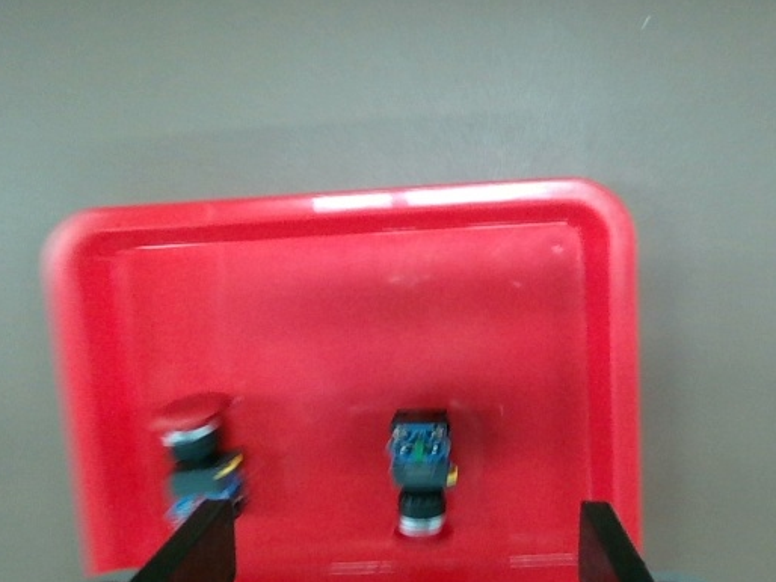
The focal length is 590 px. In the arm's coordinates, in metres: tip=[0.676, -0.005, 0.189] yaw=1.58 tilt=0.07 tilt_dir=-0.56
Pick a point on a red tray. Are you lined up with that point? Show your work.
Red tray: pixel (335, 309)
Where the gripper would land: (441, 344)
Offset right in the image ≈ -0.065 m
Offset up in the image ≈ 0.024 m
Image right, in the arm's axes = (cos(yaw), sin(yaw)) = (cos(1.58), sin(1.58)) = (-0.009, 1.000)
Image up, in the arm's axes = (-sin(yaw), cos(yaw)) = (-1.000, -0.009)
Move = offset right * image right + offset up * image up = -0.065 * (-0.009, 1.000) + 0.024 * (-1.000, -0.009) = (-0.023, -0.065) m
Target = tip + move = (0.676, -0.005) + (-0.023, -0.065) = (0.653, -0.070) m
Distance to move = sqrt((-0.023)^2 + (-0.065)^2) = 0.069 m
Lined up (within 0.02 m)? 0.069 >= 0.02, so no
